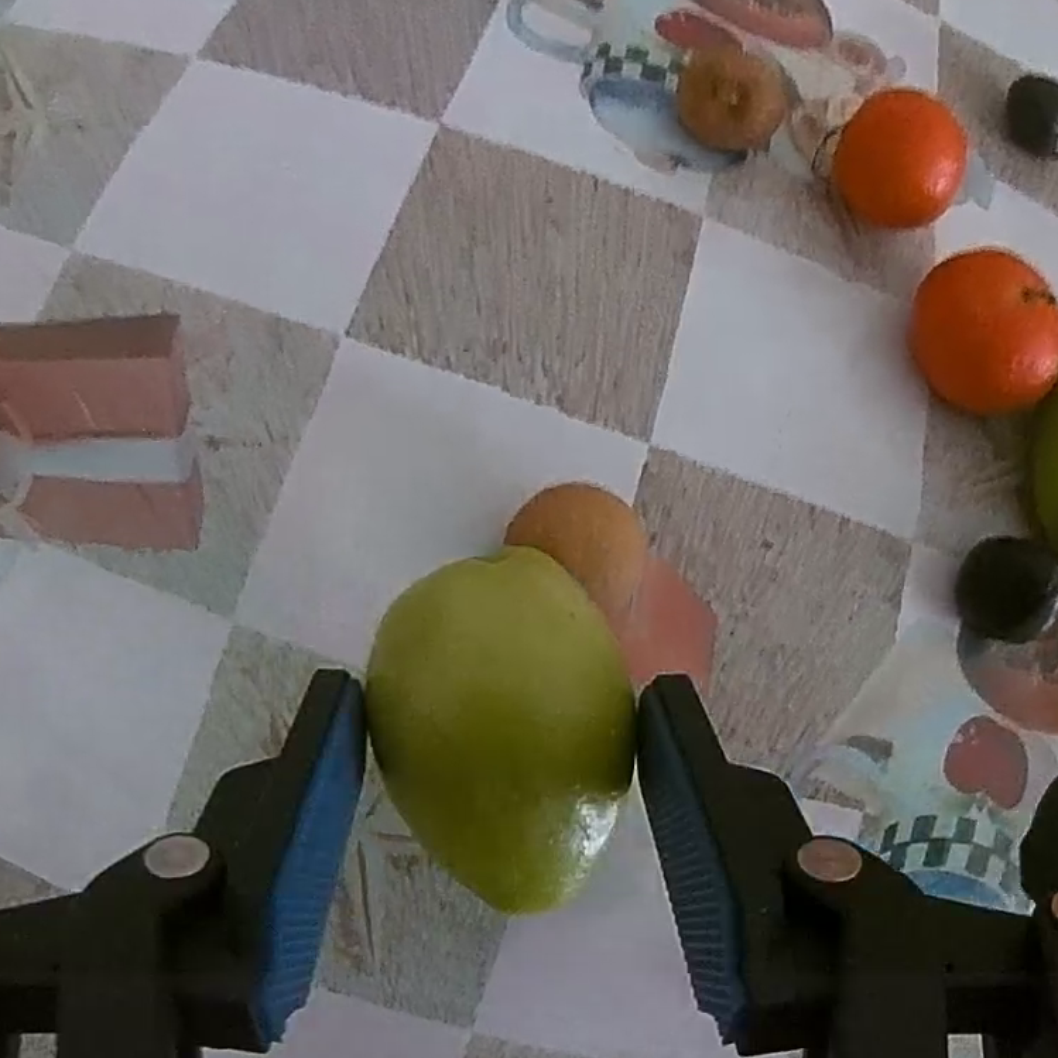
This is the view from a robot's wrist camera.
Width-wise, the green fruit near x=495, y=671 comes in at 4cm.
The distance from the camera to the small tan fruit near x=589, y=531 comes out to 15cm.
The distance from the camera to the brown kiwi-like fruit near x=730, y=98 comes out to 19cm.
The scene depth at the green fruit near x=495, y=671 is 11cm.
